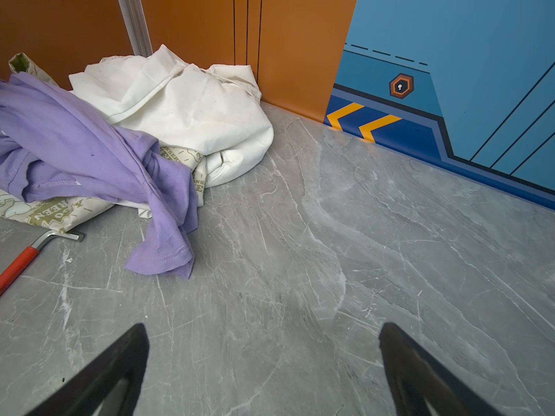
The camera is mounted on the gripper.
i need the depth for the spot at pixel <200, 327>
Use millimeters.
272
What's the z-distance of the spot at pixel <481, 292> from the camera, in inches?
13.6
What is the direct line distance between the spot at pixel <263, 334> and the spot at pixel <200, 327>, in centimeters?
7.4
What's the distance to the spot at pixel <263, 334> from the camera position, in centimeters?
27.7
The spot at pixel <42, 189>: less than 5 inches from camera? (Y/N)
N
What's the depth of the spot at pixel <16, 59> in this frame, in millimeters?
341
